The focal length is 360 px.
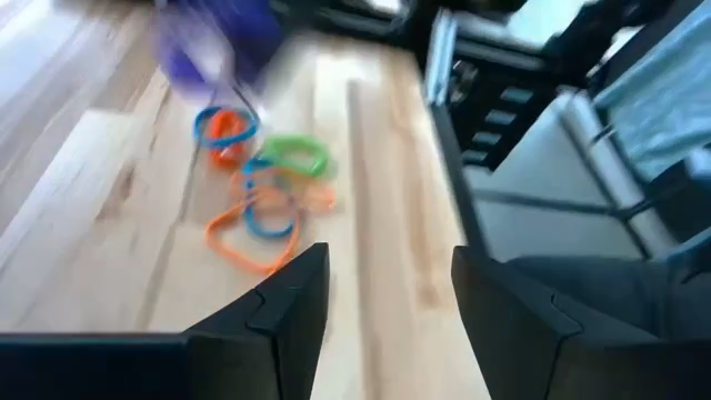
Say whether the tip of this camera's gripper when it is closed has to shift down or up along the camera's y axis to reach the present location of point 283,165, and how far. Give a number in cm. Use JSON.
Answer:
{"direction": "up", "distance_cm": 5.0}

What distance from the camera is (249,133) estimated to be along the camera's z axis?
30.1 centimetres

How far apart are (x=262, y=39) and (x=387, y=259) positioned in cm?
18.2

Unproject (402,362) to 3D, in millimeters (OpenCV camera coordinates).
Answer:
(28, 101, 227)

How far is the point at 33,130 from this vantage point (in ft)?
0.86

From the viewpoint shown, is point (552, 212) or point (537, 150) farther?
point (537, 150)

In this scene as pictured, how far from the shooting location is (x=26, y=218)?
0.733 feet

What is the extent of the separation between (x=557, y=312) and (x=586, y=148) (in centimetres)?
241.9

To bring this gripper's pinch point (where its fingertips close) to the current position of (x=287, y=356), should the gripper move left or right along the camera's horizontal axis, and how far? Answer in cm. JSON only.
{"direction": "left", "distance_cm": 2.3}

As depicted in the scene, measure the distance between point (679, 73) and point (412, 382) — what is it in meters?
2.39

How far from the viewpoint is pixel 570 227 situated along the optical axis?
161.8 cm

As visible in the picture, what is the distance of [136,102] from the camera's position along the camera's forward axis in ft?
1.00

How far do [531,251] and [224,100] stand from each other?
1435 mm

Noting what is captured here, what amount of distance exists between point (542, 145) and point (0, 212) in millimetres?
2185

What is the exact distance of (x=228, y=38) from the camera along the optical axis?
130 mm

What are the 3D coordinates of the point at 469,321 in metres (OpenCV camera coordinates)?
(0.029, 0.031, 0.092)

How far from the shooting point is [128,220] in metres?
0.24

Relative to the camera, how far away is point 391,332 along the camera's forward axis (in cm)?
23.8

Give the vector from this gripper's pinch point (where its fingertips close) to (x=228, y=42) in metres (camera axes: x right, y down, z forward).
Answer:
(-0.058, -0.078, 0.021)

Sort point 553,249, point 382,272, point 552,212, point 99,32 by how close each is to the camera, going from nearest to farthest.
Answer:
point 382,272 → point 99,32 → point 553,249 → point 552,212

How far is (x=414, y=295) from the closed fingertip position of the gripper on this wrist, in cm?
16.0

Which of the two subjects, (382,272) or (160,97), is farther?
(160,97)

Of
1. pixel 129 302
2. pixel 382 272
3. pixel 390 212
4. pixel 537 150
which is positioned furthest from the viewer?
pixel 537 150

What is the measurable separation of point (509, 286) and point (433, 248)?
0.22 metres

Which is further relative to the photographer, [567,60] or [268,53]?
[567,60]

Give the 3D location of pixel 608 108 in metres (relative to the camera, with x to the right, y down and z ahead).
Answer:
(1.533, -0.578, 2.180)

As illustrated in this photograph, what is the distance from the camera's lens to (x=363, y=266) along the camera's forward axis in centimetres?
26.4
